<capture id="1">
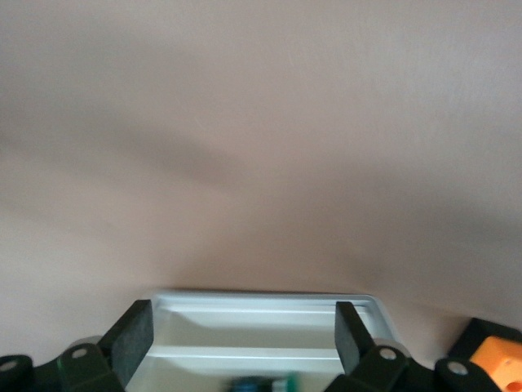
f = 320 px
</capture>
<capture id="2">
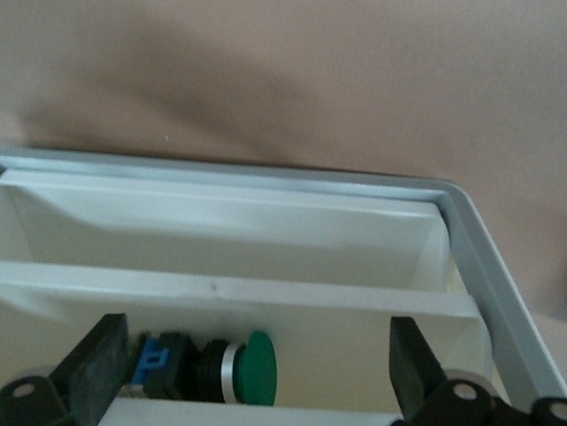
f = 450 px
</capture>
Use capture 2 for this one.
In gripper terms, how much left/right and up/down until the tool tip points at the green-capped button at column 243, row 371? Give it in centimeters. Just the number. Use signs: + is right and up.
(-0.9, -2.9)
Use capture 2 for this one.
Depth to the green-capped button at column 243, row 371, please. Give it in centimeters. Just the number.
19.8
